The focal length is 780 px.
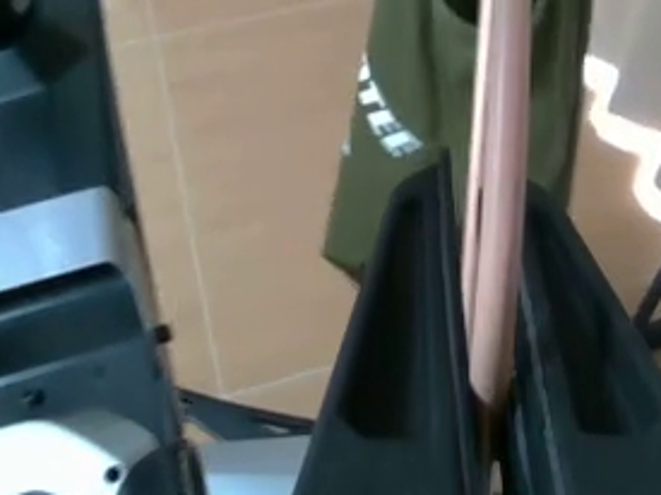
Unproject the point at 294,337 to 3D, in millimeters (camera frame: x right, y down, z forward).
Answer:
(-48, 133, 1167)

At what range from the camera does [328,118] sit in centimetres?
139.7

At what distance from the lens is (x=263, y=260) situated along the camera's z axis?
1.25m

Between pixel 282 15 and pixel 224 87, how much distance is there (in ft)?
0.70

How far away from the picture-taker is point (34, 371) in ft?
1.28

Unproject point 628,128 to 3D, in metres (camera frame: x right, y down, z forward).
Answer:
(0.538, -0.214, 1.340)

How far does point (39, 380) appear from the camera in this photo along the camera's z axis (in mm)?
382

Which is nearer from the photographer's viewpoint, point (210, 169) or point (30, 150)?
point (30, 150)

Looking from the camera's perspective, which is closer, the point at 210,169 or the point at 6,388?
the point at 6,388

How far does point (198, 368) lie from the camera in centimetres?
116.3

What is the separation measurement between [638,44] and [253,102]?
0.68 meters

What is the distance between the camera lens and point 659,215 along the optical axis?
4.115ft

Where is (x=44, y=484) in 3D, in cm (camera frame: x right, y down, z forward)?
(-11.7, 9.8, 33.9)

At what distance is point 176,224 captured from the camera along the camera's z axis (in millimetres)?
1311

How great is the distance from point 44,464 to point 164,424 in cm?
5.1

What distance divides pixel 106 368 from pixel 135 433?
4.1 cm

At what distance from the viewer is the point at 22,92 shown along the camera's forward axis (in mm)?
454

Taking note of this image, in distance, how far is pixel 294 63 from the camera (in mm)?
1482

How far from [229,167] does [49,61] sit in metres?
0.90
